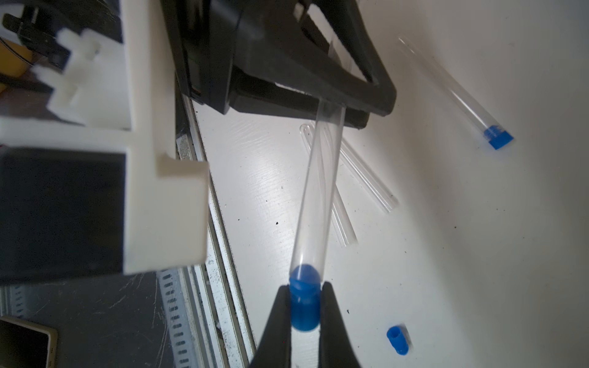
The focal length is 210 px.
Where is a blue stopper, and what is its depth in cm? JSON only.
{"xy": [305, 280], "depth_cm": 8.6}
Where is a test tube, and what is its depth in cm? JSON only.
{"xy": [495, 134], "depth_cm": 20.6}
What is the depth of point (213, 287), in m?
0.287
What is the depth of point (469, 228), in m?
0.214
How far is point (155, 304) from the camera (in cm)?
31.3
